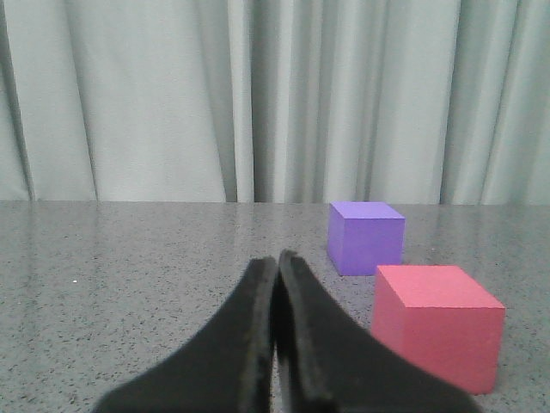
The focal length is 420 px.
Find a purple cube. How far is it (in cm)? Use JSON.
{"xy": [365, 230], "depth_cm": 40.8}
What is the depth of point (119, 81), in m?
0.63
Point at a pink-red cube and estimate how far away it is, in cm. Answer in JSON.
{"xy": [436, 317], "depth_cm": 24.5}
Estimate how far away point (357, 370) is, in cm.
6.4
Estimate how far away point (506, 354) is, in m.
0.30
